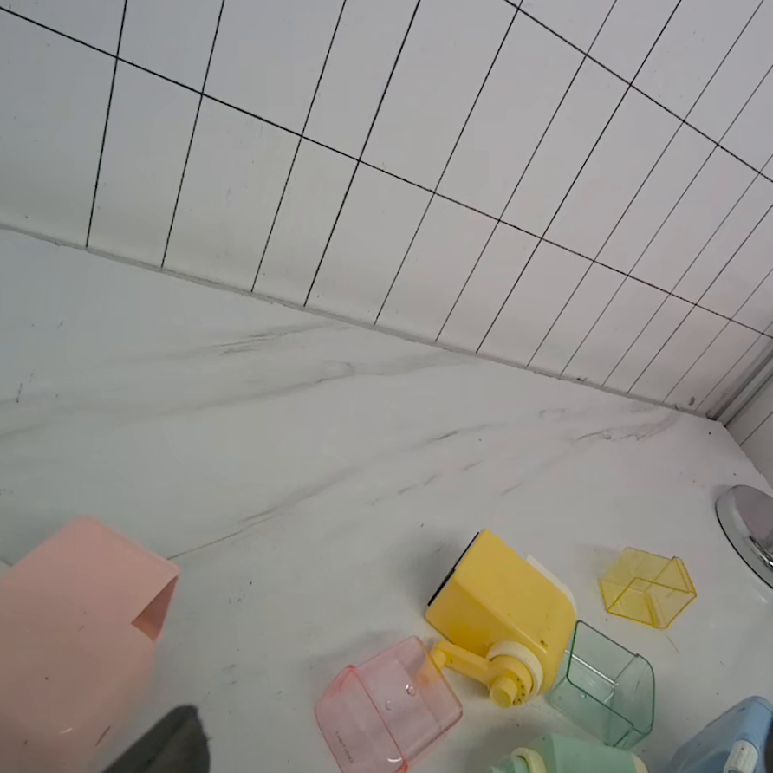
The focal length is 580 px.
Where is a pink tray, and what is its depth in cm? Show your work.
Location: (384, 714)
Edges: (332, 755), (447, 679)
Apparent size = √((447 - 332)² + (755 - 679)²) = 138 px
True size ≈ 6.5 cm
Distance from the camera = focal length · true size / apparent size = 580 · 6.5 / 138 = 27.3 cm
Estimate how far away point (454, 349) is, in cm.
67.2
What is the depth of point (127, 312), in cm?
42.8
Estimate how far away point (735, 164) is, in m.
0.634
